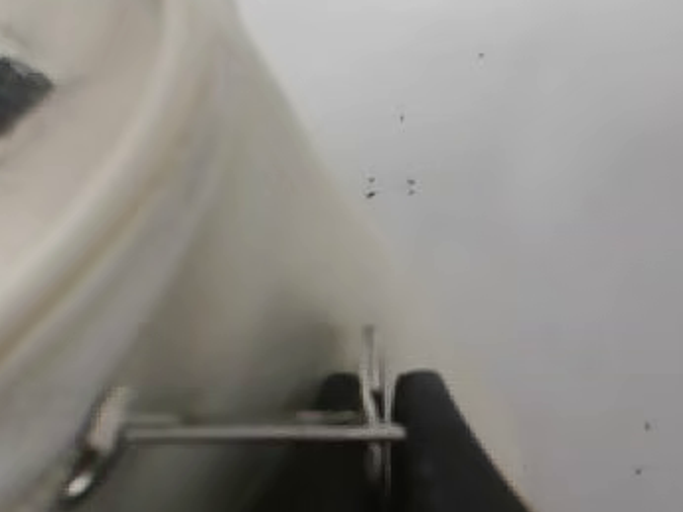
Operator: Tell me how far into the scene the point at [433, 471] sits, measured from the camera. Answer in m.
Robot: Approximately 0.093 m.
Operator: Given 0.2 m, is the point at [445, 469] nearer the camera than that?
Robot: yes
